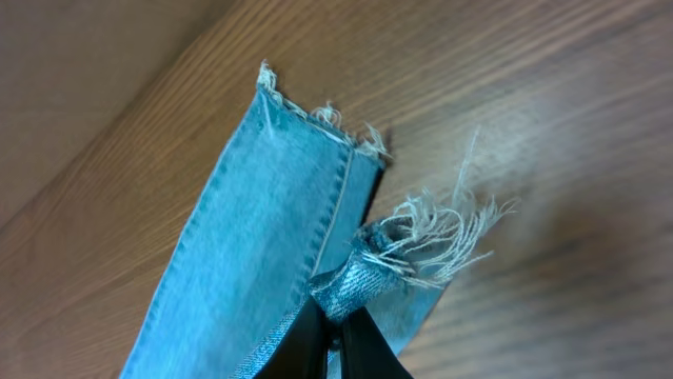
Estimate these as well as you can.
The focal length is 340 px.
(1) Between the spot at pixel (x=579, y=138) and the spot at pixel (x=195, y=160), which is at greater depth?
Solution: the spot at pixel (x=195, y=160)
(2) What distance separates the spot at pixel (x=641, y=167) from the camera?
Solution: 154 millimeters
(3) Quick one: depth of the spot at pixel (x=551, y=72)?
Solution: 170 millimeters
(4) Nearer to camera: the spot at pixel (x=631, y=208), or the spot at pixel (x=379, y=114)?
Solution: the spot at pixel (x=631, y=208)
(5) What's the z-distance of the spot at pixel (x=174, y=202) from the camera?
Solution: 320 millimeters
